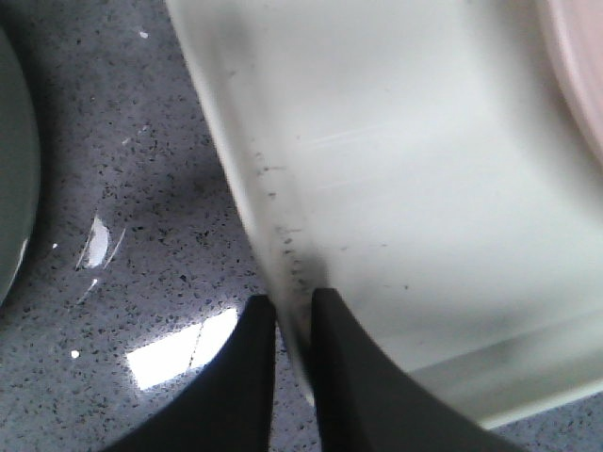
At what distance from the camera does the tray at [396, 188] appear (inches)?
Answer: around 5.4in
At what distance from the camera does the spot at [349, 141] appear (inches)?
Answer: around 5.3in
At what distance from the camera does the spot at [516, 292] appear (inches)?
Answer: around 5.5in
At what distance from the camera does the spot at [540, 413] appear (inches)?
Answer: around 6.0in
